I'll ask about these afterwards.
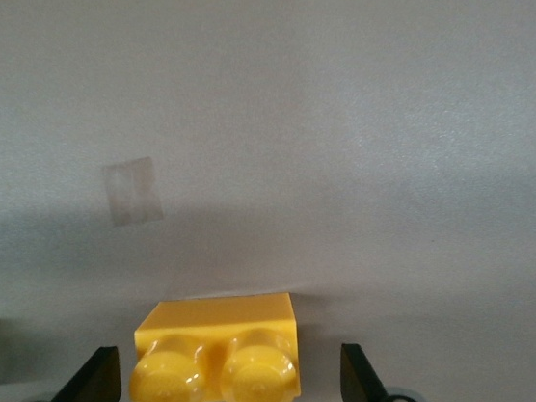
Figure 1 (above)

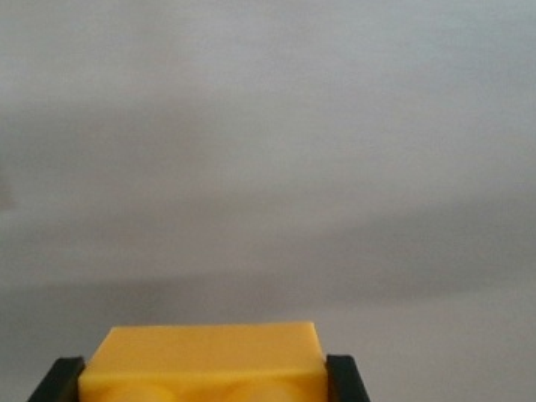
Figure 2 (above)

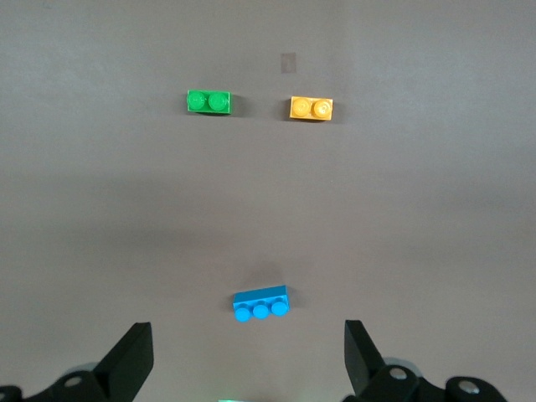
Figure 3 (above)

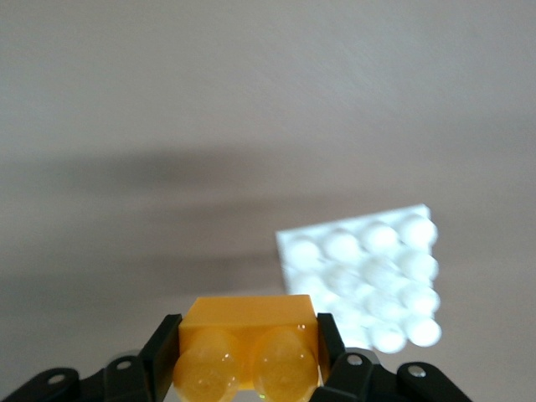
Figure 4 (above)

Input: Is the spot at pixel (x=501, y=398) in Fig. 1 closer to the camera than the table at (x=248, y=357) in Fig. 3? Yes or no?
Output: yes
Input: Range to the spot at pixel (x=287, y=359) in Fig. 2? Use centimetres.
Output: 15.0 cm
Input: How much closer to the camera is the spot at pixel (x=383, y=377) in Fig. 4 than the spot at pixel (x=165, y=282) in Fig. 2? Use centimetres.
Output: 15.5 cm
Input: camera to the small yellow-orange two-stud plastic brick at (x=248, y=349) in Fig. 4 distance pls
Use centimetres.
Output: 13.7 cm
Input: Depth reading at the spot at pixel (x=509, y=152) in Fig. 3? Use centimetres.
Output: 53.8 cm
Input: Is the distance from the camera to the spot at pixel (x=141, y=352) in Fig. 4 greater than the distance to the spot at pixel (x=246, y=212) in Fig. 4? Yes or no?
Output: no
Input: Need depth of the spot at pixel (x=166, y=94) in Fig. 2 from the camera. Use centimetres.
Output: 24.6 cm
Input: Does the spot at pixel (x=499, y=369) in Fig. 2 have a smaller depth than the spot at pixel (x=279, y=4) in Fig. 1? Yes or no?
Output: no
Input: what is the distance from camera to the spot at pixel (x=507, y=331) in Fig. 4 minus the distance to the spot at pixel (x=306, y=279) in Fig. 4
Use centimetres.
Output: 4.7 cm
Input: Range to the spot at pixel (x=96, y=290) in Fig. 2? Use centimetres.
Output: 26.2 cm
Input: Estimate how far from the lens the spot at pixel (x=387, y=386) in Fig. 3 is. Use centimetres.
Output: 9.9 cm
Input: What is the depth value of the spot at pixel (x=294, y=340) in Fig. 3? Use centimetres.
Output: 61.6 cm
